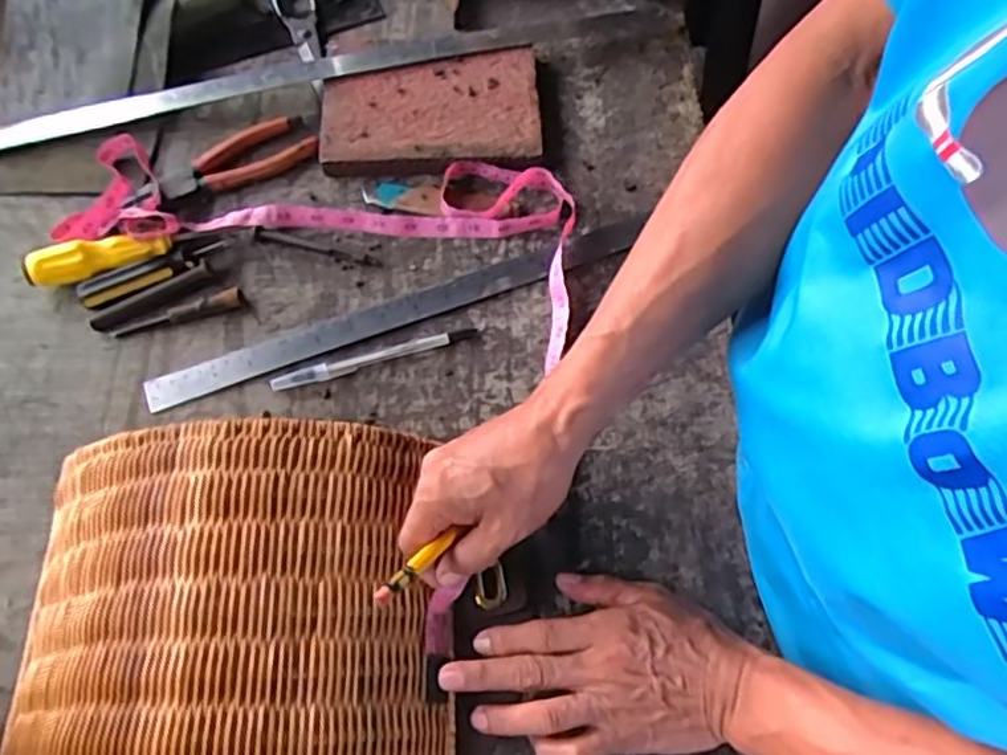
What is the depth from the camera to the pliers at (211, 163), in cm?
60.8
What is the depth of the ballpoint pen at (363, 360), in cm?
54.2
